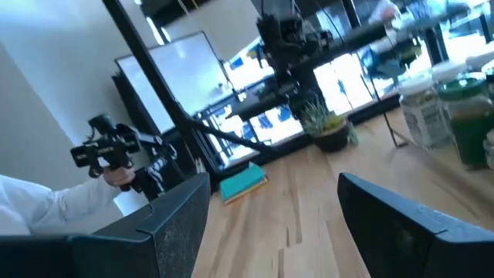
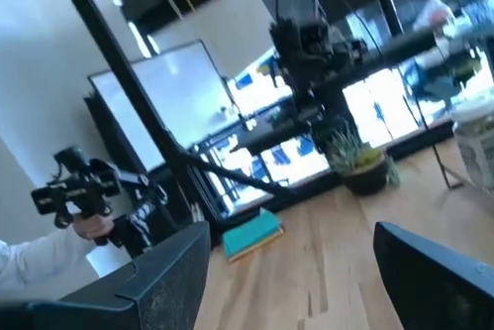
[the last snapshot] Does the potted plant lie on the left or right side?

right

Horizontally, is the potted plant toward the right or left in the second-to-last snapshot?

right

